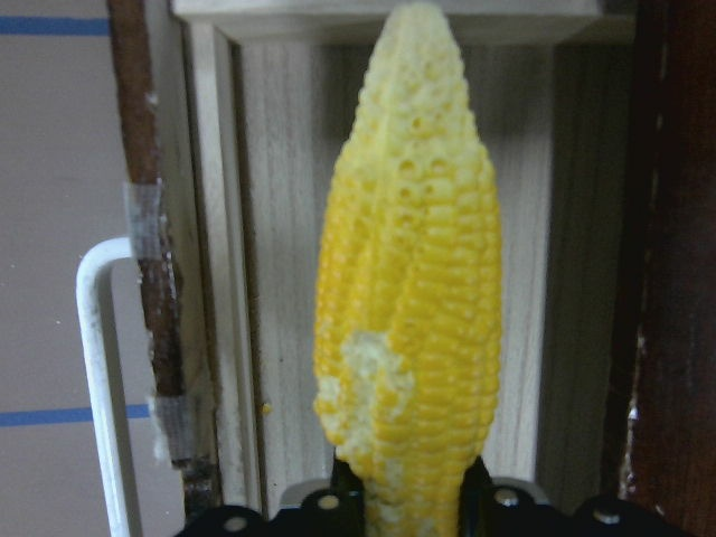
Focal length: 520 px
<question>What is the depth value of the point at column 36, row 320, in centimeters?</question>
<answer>Approximately 32.6 centimeters.</answer>
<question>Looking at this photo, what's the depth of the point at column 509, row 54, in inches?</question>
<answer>I'd estimate 7.9 inches.</answer>
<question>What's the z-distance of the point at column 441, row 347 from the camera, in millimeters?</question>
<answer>Somewhere near 108 millimeters.</answer>
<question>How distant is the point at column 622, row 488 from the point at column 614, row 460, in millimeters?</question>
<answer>Around 8 millimeters.</answer>
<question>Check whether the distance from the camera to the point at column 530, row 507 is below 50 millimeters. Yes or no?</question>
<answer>no</answer>
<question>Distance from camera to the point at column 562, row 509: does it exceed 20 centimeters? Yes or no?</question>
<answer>no</answer>
